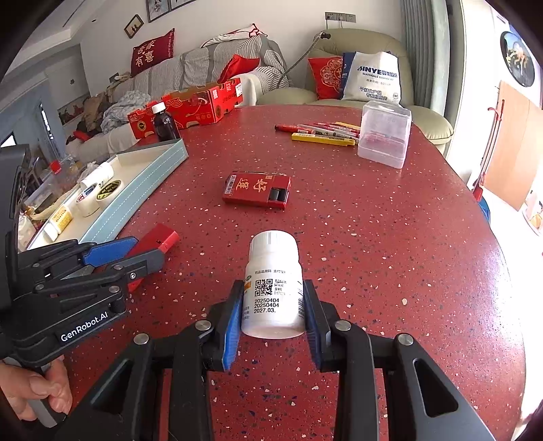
**Guess how far the white pill bottle @ (273, 285) is from the lens.**
Approx. 3.8 in

**Which object has the greater depth, the spot at (318, 102) or the spot at (293, 120)?**
The spot at (318, 102)

**Taking depth into account, what's the distance between the white pill bottle @ (273, 285) and the spot at (348, 302)?**
Approx. 2.6 in

**Need to know the nearer one: the spot at (404, 75) or the spot at (211, 171).**
The spot at (211, 171)

**Ranking the spot at (231, 94) and the spot at (261, 401) by distance from the camera, which comes out farther?**
The spot at (231, 94)

